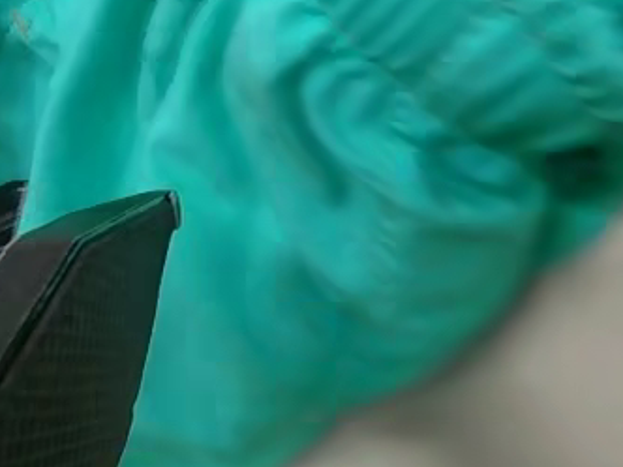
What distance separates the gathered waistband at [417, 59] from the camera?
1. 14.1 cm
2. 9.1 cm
2
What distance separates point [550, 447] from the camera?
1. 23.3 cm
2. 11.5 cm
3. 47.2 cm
2
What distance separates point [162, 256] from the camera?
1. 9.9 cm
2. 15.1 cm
1
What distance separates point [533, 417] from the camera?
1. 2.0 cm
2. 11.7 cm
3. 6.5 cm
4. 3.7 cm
2
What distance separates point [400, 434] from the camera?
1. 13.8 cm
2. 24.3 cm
1
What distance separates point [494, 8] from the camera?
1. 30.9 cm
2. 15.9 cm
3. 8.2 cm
3
